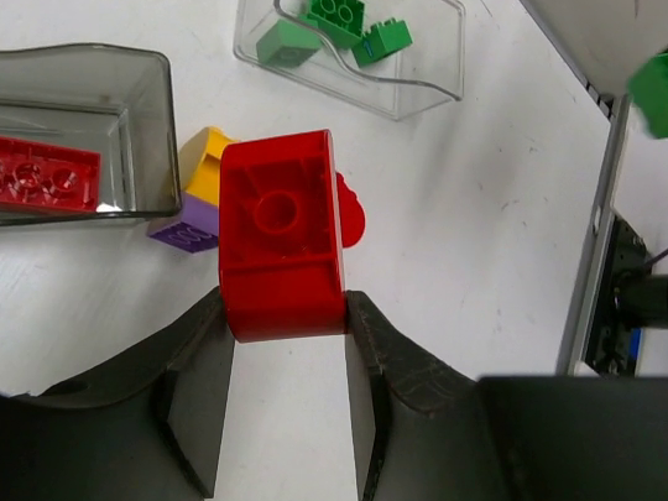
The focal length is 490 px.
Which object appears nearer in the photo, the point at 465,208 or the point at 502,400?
the point at 502,400

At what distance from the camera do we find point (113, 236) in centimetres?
26.9

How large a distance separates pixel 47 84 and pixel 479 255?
1.209 feet

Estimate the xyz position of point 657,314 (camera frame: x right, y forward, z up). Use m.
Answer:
(0.353, 0.547, -0.070)

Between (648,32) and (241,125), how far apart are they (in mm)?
578

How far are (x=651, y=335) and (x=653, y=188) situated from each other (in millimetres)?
204

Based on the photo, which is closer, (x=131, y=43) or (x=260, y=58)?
(x=131, y=43)

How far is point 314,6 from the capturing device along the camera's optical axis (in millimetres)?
347

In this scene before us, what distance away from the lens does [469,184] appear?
46.1cm

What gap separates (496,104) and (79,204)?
1.350ft

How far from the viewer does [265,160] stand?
13.8 cm

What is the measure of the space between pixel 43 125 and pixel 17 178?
0.041 metres

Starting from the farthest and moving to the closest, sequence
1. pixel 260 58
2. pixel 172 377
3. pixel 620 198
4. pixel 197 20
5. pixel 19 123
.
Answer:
pixel 620 198
pixel 260 58
pixel 197 20
pixel 19 123
pixel 172 377

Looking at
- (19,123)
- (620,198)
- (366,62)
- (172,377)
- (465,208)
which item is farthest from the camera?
(620,198)

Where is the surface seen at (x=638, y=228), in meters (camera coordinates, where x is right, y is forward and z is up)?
(0.399, 0.653, 0.029)

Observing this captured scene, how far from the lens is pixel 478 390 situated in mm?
40

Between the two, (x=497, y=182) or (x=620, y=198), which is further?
(x=620, y=198)

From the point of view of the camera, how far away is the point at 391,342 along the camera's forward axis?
0.100 meters

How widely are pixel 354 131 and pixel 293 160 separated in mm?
257

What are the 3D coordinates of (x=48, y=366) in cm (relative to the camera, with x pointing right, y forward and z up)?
(-14.9, 24.4, -6.1)

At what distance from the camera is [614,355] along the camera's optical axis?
572 mm

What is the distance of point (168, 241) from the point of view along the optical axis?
0.284 metres

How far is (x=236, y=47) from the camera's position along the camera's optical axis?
0.326 m
